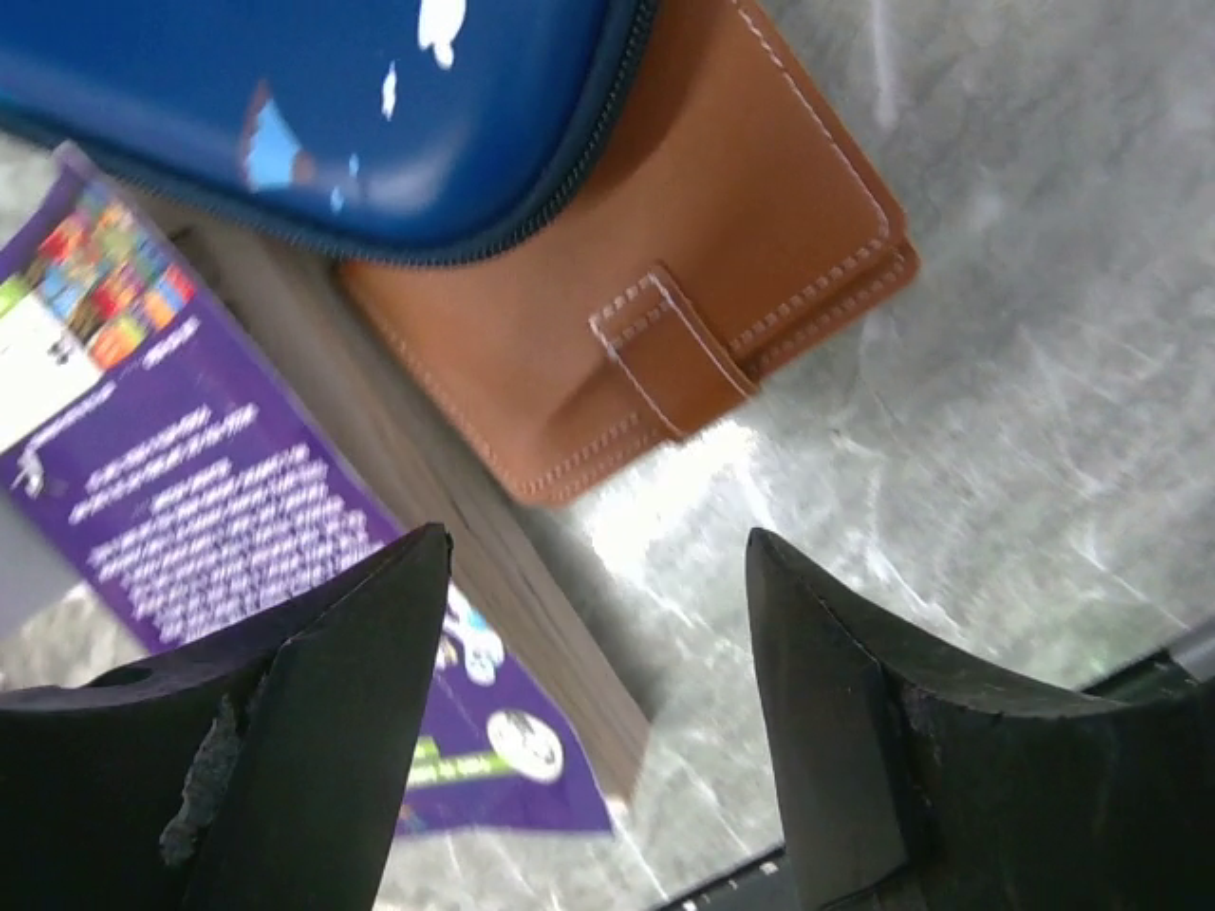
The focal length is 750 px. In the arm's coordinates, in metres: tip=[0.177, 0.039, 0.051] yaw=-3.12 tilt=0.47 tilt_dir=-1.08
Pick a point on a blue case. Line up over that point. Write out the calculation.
Blue case: at (399, 131)
Going straight down, the gripper lands at: (642, 450)
Gap right in the image: about -0.026 m
Gap up in the image: about 0.077 m
Image right, in the arm's axes = (cos(yaw), sin(yaw)) = (cos(-3.12), sin(-3.12)) = (-1.000, -0.022)
Image up, in the arm's axes = (-sin(yaw), cos(yaw)) = (0.022, -1.000)
Move = gap right * image right + gap up * image up = -0.026 * (-1.000, -0.022) + 0.077 * (0.022, -1.000) = (0.028, -0.076) m
New position = tip + move = (0.177, 0.039) + (0.028, -0.076) = (0.205, -0.037) m
Length of the move = sqrt(0.028^2 + (-0.076)^2) = 0.081 m
Lined up before the move (within 0.02 m)? 0.081 >= 0.02, so no
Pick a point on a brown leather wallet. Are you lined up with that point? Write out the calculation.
Brown leather wallet: at (731, 232)
Going straight down, the gripper lands at: (642, 450)
Gap right in the image: about 0.021 m
Gap up in the image: about 0.058 m
Image right, in the arm's axes = (cos(yaw), sin(yaw)) = (cos(-3.12), sin(-3.12)) = (-1.000, -0.022)
Image up, in the arm's axes = (-sin(yaw), cos(yaw)) = (0.022, -1.000)
Move = gap right * image right + gap up * image up = 0.021 * (-1.000, -0.022) + 0.058 * (0.022, -1.000) = (-0.020, -0.058) m
New position = tip + move = (0.177, 0.039) + (-0.020, -0.058) = (0.157, -0.019) m
Length of the move = sqrt((-0.020)^2 + (-0.058)^2) = 0.061 m
Lined up (within 0.02 m)? 0.061 >= 0.02, so no
